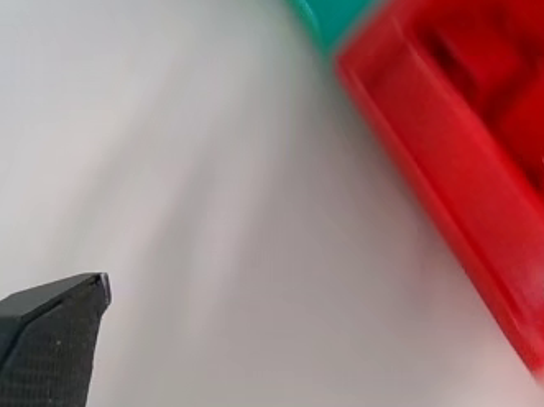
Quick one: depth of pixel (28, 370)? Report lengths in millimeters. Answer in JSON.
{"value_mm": 73}
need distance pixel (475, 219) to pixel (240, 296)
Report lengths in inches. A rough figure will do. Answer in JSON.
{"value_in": 3}
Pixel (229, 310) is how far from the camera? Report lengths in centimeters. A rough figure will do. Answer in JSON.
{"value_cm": 20}
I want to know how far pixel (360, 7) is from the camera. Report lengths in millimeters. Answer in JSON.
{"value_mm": 225}
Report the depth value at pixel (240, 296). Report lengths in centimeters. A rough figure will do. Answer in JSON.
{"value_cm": 20}
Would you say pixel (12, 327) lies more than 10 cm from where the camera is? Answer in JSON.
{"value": false}
